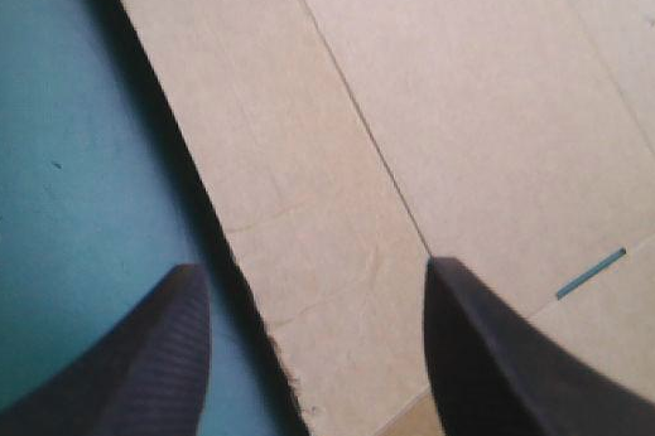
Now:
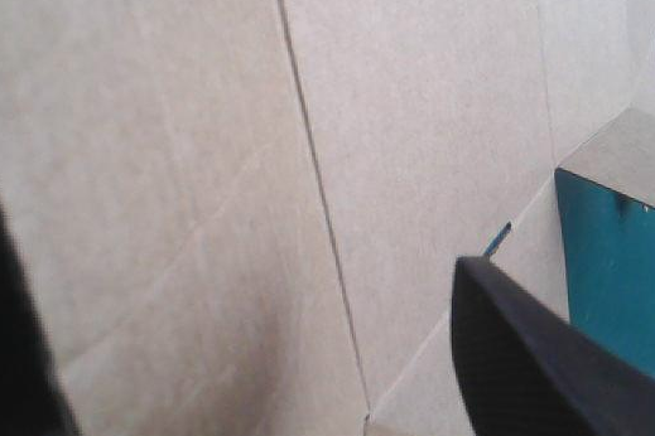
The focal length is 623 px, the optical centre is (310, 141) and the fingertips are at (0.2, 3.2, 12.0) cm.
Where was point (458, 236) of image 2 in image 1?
[553, 252]
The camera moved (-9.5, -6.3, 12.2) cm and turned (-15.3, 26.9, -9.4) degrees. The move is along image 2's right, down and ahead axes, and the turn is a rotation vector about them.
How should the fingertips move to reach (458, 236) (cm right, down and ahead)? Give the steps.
In image 1: (553, 252)
Lens distortion: small
Without the rotation = (553, 252) rotated by (15.3, -26.9, 9.4) degrees = (241, 92)
Parallax in x = 241 − 458 = -217 px
Pixels from centre = 241 − 310 = -69 px
Depth = (focal length × move right − pixels from centre × move ahead) / parallax = (623 × (-9.5) − (-69) × 12.2) / (-217) = (-5918.5 − (-841.8)) / (-217) = -5076.7 / (-217) = 23.4 cm
Right of the camera = (x − centre x) × depth / focal length = (458 − 310) × 23.4 / 623 = 5.6 cm
Down from the camera = (y − centre y) × depth / focal length = (236 − 141) × 23.4 / 623 = 3.6 cm
From the fingertips = (right, down, depth) − fingertips = (5.6, 3.6, 23.4) − (0.2, 3.2, 12.0) = (5.4, 0.4, 11.4) cm
Is that point where the fingertips would close? no
